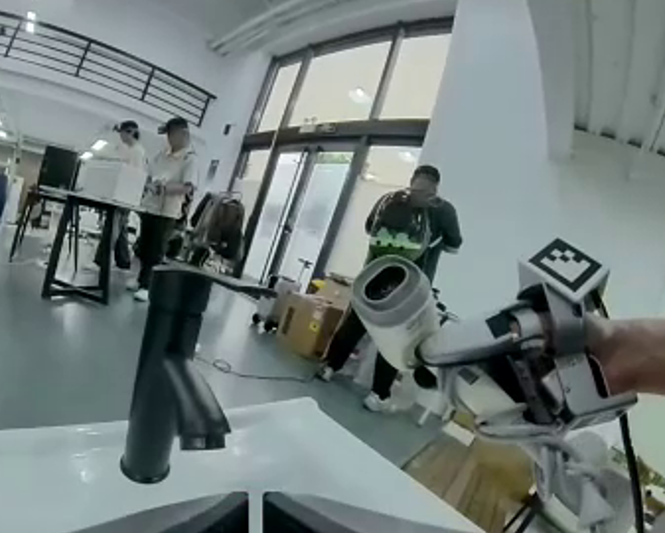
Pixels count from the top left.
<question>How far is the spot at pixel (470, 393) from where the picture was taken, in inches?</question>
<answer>Around 9.3 inches.</answer>
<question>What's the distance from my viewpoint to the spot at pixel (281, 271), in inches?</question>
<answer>That's 165.1 inches.</answer>
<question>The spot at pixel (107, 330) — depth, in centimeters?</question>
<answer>Around 136.0 centimeters.</answer>
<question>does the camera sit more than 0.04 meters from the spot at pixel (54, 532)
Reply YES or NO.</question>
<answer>YES.</answer>
